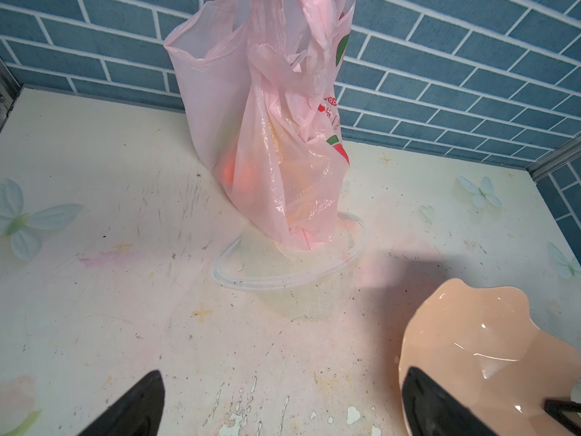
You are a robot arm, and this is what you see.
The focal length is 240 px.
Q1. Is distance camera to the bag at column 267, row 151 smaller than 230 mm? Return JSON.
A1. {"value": false}

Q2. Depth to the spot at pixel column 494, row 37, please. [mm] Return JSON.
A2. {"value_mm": 430}

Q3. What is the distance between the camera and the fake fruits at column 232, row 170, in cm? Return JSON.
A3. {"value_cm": 35.7}

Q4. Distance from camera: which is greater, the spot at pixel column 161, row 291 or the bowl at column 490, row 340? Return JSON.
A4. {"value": "bowl at column 490, row 340"}

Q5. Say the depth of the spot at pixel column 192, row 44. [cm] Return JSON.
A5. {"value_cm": 26.1}

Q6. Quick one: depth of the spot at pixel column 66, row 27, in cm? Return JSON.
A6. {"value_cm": 35.9}

